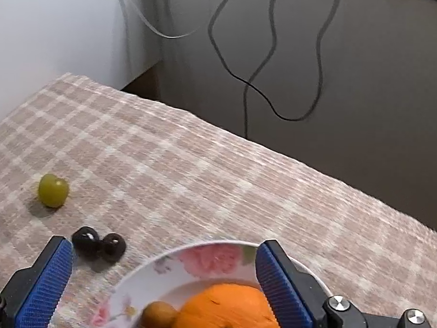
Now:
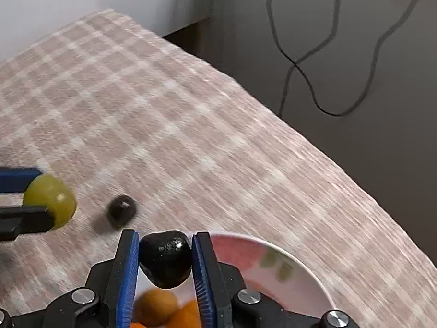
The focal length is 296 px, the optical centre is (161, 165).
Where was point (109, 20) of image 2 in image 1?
[69, 84]
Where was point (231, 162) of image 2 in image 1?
[200, 184]
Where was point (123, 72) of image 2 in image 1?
[90, 128]
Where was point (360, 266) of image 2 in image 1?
[343, 243]
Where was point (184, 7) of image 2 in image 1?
[136, 57]
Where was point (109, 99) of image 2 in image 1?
[82, 154]
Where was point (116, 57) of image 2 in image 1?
[82, 116]
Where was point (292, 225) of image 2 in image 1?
[268, 225]
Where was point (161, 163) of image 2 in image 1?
[138, 199]
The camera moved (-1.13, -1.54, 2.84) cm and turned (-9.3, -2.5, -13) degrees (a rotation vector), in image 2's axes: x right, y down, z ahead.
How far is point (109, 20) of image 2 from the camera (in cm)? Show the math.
Match in image 1: (69, 84)
Lens distortion: too large to triangulate
Depth by eye ≈ 38.1 cm
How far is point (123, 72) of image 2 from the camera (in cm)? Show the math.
Match in image 1: (90, 128)
Lens distortion: small
Corrected for the turn = (90, 128) rotated by (9.3, 2.5, 13) degrees = (117, 64)
Parallax in y = 64 - 72 = -8 px, too small to triangulate
Depth by eye ≈ 31.8 cm
